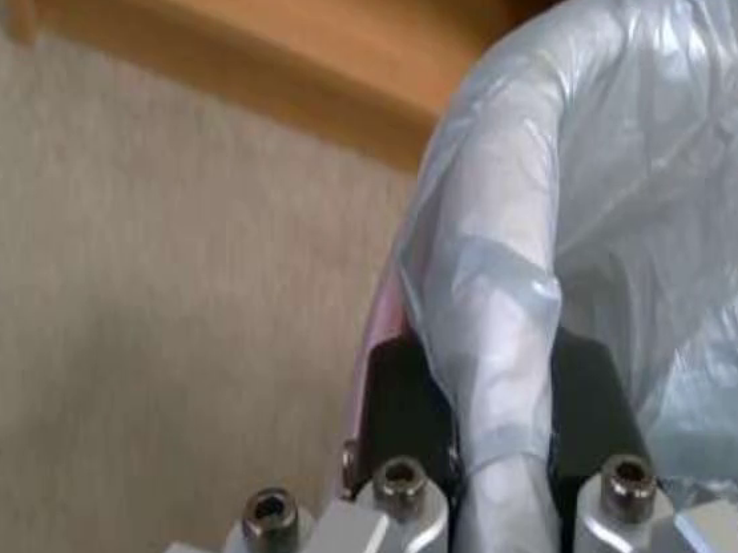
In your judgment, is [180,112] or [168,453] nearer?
[168,453]

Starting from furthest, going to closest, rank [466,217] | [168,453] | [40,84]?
[40,84] > [168,453] > [466,217]

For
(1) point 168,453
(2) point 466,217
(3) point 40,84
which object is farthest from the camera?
(3) point 40,84

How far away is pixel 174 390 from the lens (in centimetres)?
39.6

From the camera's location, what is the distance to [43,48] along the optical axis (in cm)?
45.8

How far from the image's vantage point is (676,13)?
123mm

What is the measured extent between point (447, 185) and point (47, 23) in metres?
0.43

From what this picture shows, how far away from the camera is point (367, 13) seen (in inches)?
19.13

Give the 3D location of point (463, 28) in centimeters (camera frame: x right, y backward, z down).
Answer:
(7.6, -51.7, -14.7)

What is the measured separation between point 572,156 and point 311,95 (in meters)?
0.37

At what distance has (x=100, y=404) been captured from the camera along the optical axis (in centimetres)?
37.9

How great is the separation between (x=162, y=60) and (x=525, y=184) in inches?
16.48

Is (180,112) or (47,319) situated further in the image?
(180,112)

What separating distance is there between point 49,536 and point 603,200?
0.32m

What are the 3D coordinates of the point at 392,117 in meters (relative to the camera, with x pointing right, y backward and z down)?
(0.019, -0.479, -0.087)

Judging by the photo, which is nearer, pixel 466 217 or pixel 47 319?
pixel 466 217

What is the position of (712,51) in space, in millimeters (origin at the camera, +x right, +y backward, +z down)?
(68, -125, -33)

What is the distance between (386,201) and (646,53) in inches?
15.28

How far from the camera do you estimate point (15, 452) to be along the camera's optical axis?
356 millimetres

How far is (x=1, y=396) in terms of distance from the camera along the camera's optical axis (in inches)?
14.33

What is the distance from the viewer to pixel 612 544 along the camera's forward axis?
0.08 m

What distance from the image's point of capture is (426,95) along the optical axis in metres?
0.47

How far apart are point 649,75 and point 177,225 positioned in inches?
14.23
